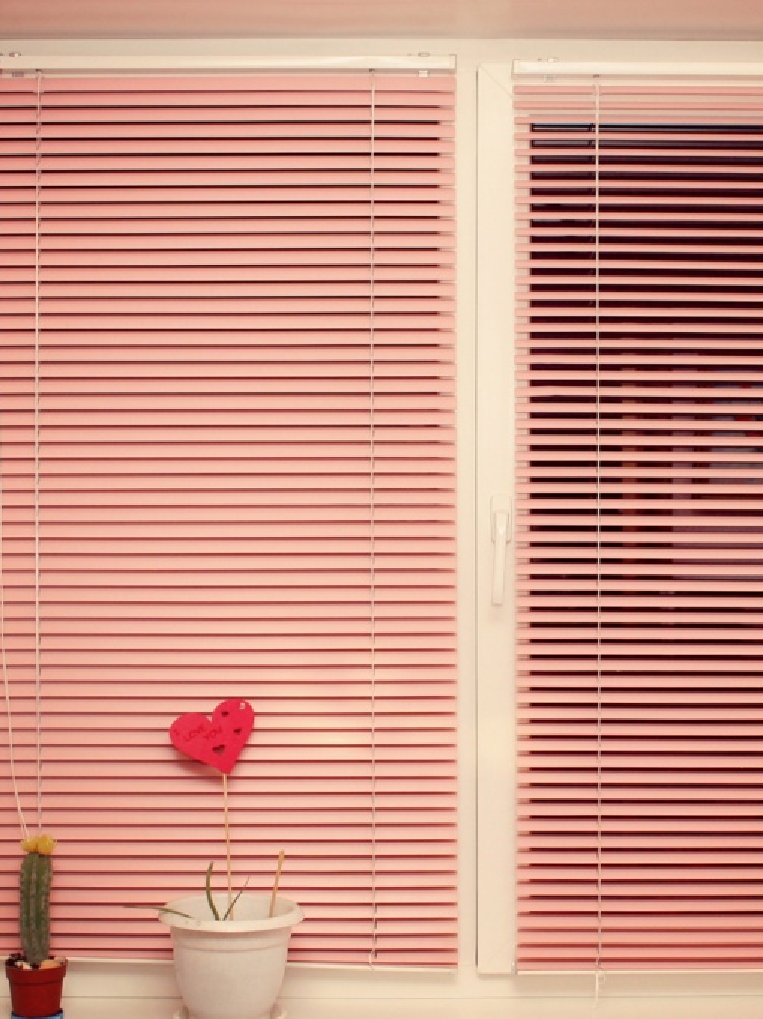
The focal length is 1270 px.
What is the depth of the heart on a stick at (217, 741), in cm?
192.8
